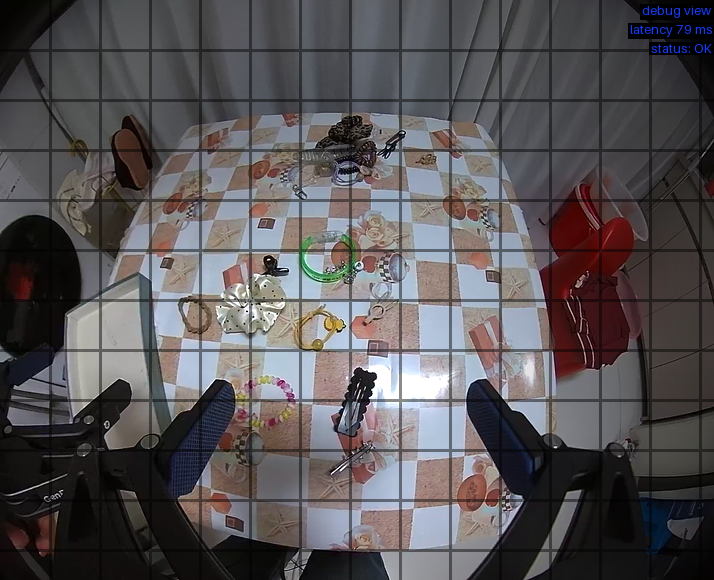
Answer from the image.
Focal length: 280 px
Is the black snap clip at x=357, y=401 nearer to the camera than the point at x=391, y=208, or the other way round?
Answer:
the black snap clip at x=357, y=401
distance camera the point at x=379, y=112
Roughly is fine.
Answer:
26 in
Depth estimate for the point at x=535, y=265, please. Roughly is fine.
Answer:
15 in
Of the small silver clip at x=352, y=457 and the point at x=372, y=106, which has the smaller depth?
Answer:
the small silver clip at x=352, y=457
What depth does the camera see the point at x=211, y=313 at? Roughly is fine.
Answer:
14 in
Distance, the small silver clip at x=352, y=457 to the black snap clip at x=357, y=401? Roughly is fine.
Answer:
3 in
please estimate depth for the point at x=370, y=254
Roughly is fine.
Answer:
15 in
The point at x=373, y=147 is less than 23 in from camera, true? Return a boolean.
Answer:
true
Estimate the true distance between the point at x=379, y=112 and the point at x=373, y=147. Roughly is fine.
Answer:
14 in
